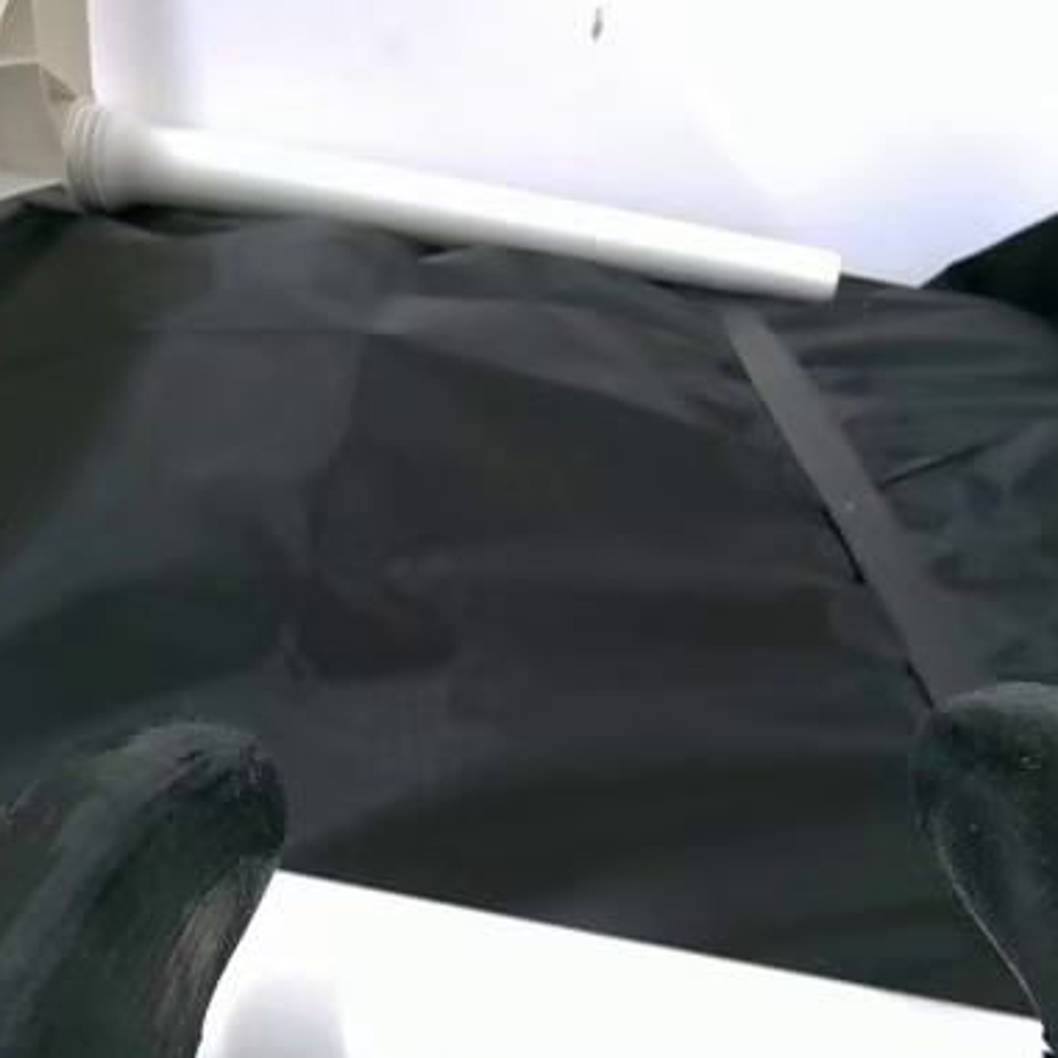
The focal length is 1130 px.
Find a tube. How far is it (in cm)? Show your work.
Position in the image: (126, 160)
Endpoints: (67, 149), (812, 300)
Size in the image = sqrt((812 - 67)^2 + (300 - 149)^2) = 760 px
Physical size: about 37.6 cm
Distance = focal length * physical size / size in the image = 1130 * 37.6 / 760 = 55.9 cm
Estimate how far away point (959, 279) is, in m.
0.596
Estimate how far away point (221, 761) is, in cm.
9.1
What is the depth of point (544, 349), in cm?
38.9
